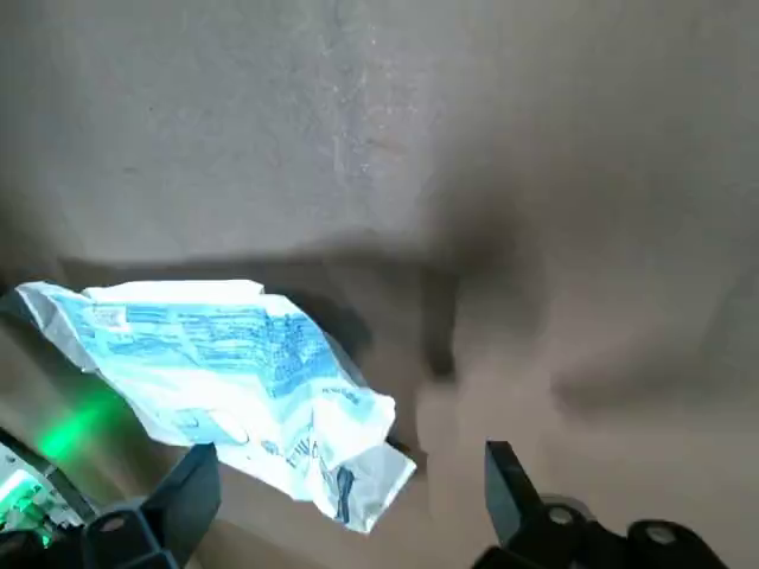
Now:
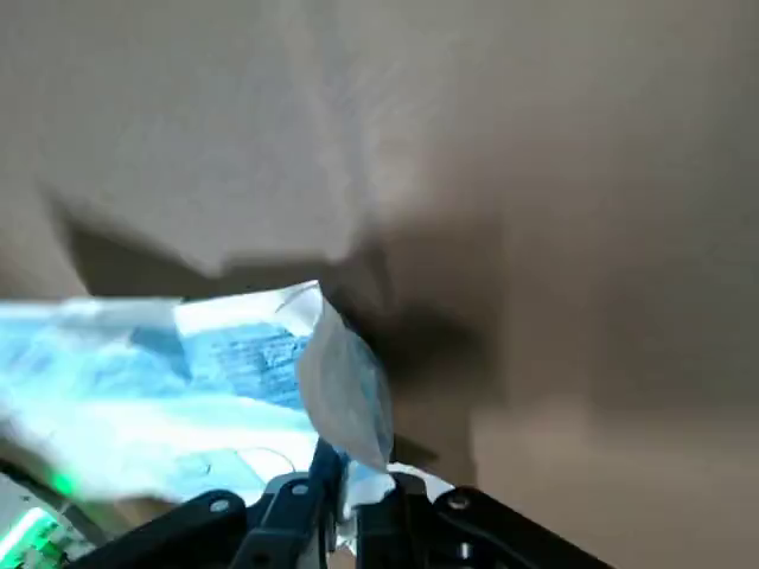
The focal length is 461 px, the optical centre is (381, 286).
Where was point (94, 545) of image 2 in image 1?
[74, 511]
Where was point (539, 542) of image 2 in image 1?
on the gripper
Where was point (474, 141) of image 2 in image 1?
[443, 147]
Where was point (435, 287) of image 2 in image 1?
[409, 267]
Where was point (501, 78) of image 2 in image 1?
[464, 100]
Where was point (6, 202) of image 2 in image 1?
[34, 172]
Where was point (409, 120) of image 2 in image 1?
[392, 127]
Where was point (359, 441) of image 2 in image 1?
moved
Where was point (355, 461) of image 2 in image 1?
moved
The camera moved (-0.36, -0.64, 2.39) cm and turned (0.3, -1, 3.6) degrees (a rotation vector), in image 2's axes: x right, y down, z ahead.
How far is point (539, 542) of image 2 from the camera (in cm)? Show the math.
Match in image 1: it moves with the camera, so can't triangulate
Estimated depth ≈ 8.7 cm
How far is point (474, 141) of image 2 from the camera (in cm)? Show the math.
Match in image 1: (443, 147)
Lens distortion: small
With the camera's turn undone = (443, 147) rotated by (-0.3, 1, -3.6) degrees = (442, 145)
Disparity in x = 442 - 474 = -32 px
Pixels from centre = 442 - 381 = 61 px
Depth = (focal length · move right - pixels from centre · move ahead) / disparity = (461 · (-0.36) - 61 · 2.39) / (-32) = (-165.96 - 145.79) / (-32) = -311.75 / (-32) = 9.7 cm
